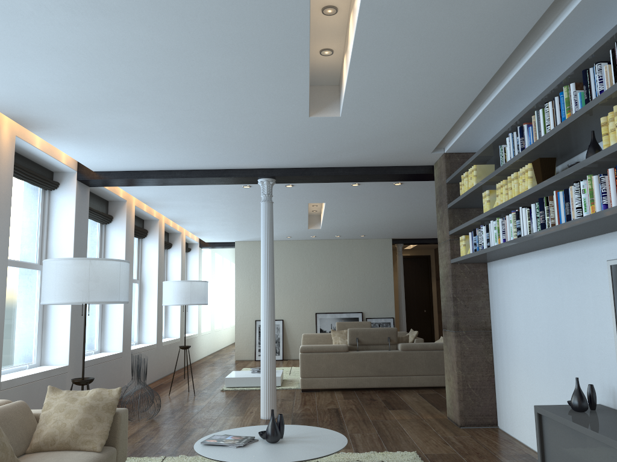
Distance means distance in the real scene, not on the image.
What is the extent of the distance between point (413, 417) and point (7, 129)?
17.3 feet

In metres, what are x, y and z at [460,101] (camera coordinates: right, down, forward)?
(1.28, -1.10, 4.53)

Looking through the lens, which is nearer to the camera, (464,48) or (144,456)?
(464,48)

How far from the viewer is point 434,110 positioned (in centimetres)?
472

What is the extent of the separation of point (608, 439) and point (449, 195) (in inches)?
140

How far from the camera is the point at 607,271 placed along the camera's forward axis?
3.53 m

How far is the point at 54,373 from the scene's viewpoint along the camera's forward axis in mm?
5881

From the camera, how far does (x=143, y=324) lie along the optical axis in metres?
9.92

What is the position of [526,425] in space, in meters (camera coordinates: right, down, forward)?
(2.00, 1.79, 4.90)

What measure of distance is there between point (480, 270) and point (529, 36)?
2.92m

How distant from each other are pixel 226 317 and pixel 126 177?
13.2 m

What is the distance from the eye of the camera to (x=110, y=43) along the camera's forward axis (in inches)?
135

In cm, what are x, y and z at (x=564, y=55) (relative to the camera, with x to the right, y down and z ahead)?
(178, -122, 371)

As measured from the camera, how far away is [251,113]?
15.5ft

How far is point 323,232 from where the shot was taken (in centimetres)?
1238

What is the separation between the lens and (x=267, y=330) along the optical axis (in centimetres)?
640

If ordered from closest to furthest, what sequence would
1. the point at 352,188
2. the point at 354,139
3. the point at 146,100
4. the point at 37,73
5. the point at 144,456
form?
the point at 37,73, the point at 146,100, the point at 144,456, the point at 354,139, the point at 352,188

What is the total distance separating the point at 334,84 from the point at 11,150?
314cm

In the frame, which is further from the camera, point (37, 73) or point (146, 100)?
point (146, 100)

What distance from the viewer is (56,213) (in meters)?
6.49

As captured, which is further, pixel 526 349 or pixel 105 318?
pixel 105 318

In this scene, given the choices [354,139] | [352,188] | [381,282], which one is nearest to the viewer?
[354,139]

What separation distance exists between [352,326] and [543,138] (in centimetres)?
884
